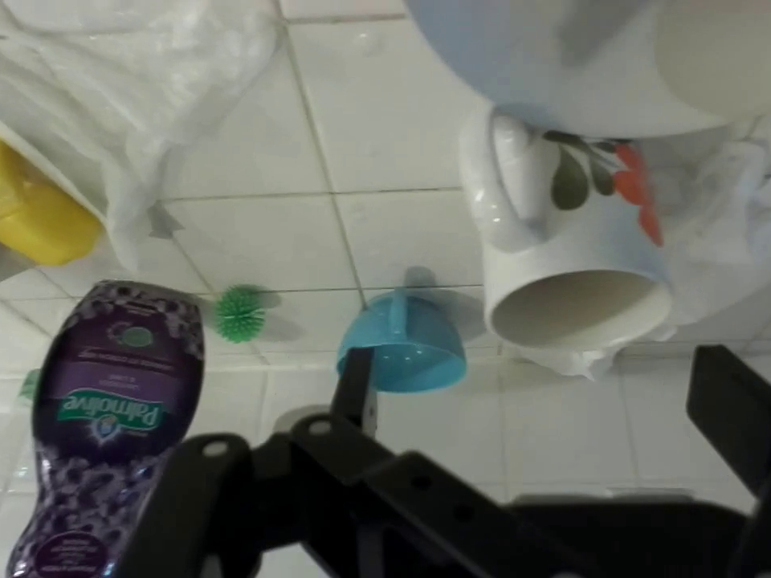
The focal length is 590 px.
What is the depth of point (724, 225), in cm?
32.4
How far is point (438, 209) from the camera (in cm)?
36.2
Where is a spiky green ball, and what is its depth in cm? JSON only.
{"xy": [239, 313], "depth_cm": 43.2}
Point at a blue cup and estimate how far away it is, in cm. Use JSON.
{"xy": [408, 364], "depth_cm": 48.8}
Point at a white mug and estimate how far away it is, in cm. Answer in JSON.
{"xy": [577, 234], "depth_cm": 26.3}
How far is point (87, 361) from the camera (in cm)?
39.5
